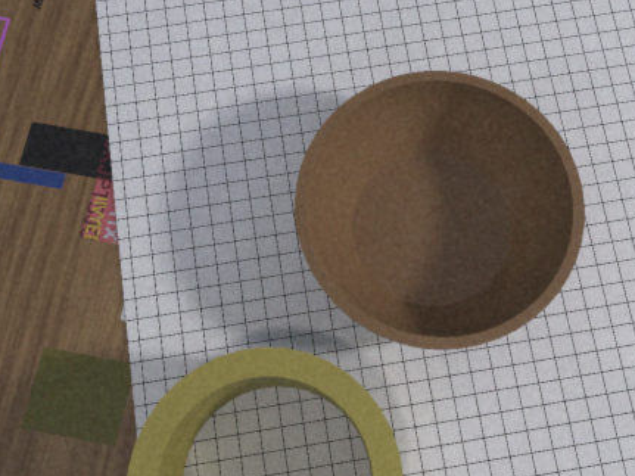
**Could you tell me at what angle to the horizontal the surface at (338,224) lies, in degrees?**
About 50°.

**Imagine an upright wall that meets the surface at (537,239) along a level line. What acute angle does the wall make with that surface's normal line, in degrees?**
About 54°.

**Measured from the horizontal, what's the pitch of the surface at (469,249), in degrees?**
About 0°.

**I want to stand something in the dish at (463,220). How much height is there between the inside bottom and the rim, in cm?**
About 4 centimetres.

